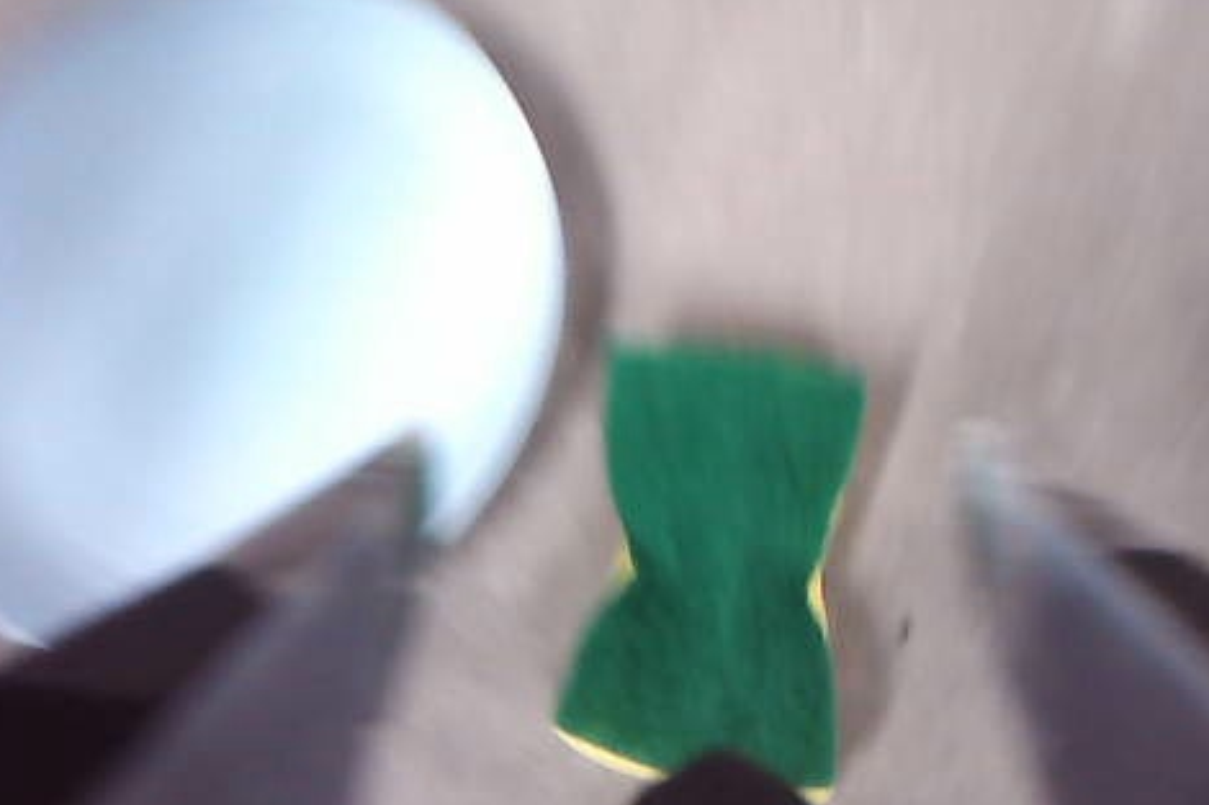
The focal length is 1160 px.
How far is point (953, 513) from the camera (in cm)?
30.6
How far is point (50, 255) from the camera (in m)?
0.349
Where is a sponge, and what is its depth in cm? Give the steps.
Location: (729, 441)
Edges: (695, 758), (742, 351)
Apparent span = √((742 − 695)² + (758 − 351)²) = 410 px
Actual span ≈ 9.3 cm
Distance from the camera = focal length × actual span / apparent span = 1160 × 9.3 / 410 = 26.3 cm
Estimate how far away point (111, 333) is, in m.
0.342
